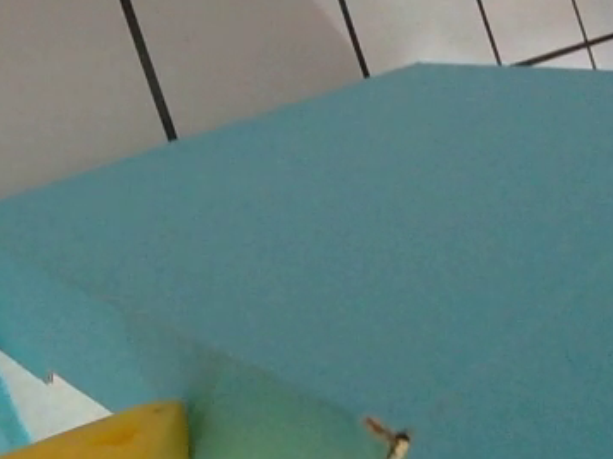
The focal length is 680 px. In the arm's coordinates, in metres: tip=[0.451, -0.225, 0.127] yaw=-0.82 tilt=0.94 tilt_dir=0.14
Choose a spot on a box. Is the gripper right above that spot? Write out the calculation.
Box: at (507, 271)
Going straight down, the gripper lands at: (23, 404)
Gap right in the picture ≈ 0.027 m
Gap up in the picture ≈ 0.024 m
Picture right, in the arm's axes = (cos(yaw), sin(yaw)) = (cos(-0.82), sin(-0.82)) = (0.682, -0.731)
Picture up, in the arm's axes = (-sin(yaw), cos(yaw)) = (0.731, 0.682)
Move = gap right × picture right + gap up × picture up = 0.027 × (0.682, -0.731) + 0.024 × (0.731, 0.682) = (0.036, -0.003) m
Target = tip + move = (0.451, -0.225) + (0.036, -0.003) = (0.487, -0.228) m
Length of the move = √(0.036² + (-0.003)²) = 0.036 m
Lined up (within 0.02 m)? 0.036 ≥ 0.02, so no
